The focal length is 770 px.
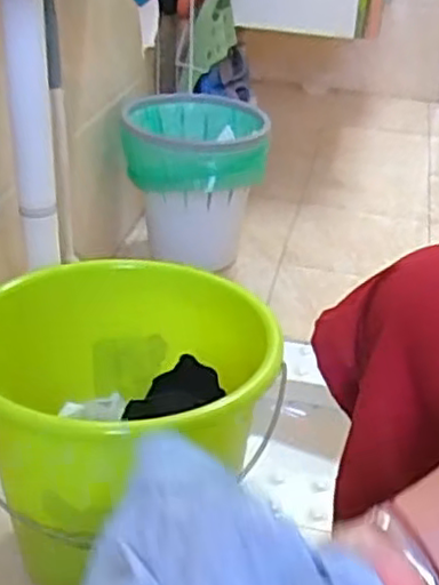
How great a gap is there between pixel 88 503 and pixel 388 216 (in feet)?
4.29

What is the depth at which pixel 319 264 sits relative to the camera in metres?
1.58

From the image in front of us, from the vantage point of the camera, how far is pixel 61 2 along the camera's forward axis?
3.922 feet

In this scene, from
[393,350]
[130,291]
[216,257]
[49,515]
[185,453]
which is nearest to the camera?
[185,453]

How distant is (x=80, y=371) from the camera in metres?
0.91

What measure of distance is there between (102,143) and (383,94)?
137.1 centimetres

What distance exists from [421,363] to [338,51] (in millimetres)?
1844

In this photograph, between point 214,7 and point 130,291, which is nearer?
point 130,291

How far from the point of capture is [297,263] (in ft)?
5.05

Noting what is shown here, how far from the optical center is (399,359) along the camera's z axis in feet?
1.75

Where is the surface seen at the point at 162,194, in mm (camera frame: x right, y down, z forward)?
(-95, -162, 1343)

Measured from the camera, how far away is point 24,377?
87.7cm

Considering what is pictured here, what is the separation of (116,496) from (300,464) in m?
0.47

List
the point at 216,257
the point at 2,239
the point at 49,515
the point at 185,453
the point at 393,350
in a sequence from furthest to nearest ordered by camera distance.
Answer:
the point at 216,257 → the point at 2,239 → the point at 49,515 → the point at 393,350 → the point at 185,453

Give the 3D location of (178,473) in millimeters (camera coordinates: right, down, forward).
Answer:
(-22, 99, 410)

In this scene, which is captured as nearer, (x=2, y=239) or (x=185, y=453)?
(x=185, y=453)

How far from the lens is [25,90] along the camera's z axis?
0.94m

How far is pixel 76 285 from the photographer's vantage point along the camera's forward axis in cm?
86.0

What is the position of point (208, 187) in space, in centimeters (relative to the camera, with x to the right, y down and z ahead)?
(-1.7, -17.1, 131.7)

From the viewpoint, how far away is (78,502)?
693 millimetres

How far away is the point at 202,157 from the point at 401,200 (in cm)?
76.5

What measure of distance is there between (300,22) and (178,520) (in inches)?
69.11
